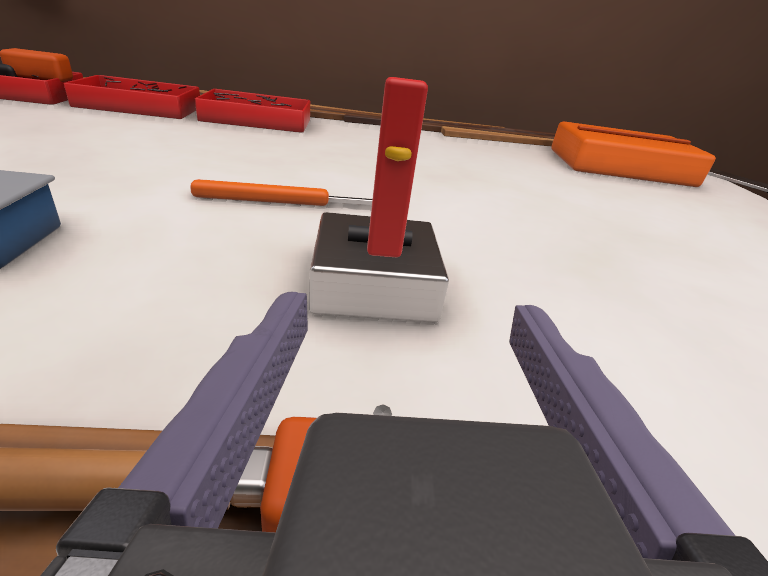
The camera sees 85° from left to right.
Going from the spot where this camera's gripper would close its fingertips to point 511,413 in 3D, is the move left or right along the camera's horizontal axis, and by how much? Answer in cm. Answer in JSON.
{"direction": "right", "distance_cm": 8.3}

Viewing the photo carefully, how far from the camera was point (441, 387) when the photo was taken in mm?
321

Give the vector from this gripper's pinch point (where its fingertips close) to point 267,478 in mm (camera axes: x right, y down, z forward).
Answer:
(-62, 74, 22)

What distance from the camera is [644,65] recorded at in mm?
1237

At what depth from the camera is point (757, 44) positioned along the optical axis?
1218 mm

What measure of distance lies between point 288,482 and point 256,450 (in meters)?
0.028

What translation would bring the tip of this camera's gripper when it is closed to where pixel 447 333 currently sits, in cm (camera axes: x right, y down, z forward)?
(4.7, 2.9, 20.9)

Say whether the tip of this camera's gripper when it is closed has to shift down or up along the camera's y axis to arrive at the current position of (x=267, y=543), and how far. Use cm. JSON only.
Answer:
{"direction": "down", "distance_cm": 2.3}

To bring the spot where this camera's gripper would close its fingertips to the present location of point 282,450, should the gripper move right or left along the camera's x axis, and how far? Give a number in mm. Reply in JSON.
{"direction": "left", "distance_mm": 58}

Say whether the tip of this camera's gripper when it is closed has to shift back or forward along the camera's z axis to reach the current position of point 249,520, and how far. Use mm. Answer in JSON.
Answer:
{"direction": "forward", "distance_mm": 42}

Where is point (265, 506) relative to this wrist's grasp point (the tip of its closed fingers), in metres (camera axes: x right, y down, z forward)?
(-0.060, 0.081, 0.010)

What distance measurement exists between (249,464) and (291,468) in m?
0.022

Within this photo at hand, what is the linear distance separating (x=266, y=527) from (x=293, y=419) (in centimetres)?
5.0

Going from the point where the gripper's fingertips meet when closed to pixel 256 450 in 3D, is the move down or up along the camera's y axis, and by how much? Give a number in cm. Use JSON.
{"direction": "down", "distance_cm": 6.7}

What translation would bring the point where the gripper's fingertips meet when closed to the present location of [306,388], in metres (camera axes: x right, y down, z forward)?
(-0.066, 0.061, 0.136)

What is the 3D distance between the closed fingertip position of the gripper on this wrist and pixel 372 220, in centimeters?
16.7

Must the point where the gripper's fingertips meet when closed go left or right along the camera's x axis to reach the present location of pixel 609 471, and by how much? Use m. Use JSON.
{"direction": "right", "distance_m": 0.037}

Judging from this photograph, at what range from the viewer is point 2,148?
2.044 feet

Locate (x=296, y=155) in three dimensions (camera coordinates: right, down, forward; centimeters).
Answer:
(-15.8, -24.0, 76.3)

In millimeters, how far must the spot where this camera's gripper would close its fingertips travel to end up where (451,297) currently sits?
266
